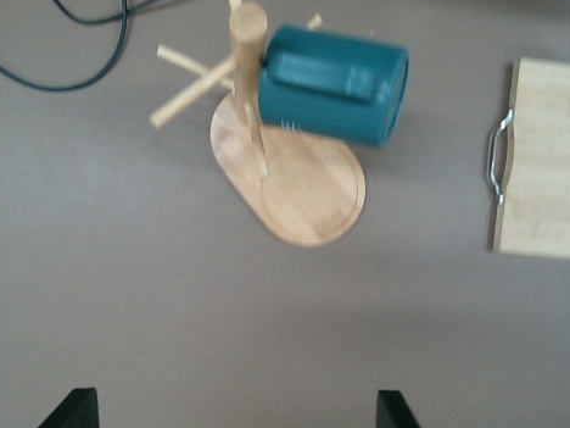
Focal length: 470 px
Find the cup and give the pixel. column 340, row 83
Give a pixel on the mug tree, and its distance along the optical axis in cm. column 294, row 179, 58.1 cm
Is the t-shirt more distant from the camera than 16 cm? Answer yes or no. t-shirt not visible
